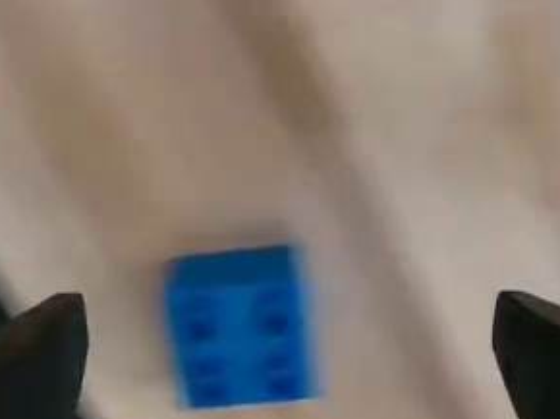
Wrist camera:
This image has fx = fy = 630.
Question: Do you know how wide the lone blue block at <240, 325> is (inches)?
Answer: Approx. 1.3in

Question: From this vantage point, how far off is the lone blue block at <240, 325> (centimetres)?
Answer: Approx. 14.3cm

